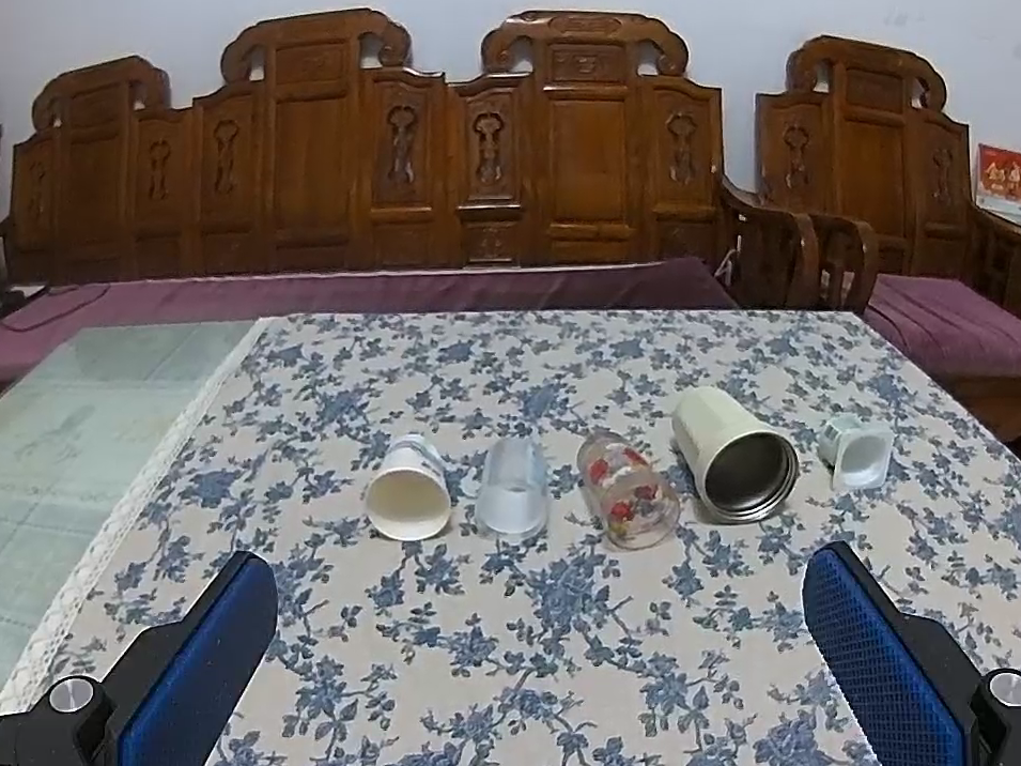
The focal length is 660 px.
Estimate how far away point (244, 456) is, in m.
0.638
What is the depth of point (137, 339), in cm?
92.1
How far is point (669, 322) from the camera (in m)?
0.988
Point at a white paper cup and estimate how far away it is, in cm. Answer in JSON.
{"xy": [410, 507], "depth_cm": 53.0}
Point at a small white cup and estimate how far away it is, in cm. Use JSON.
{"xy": [854, 444], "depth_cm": 58.7}
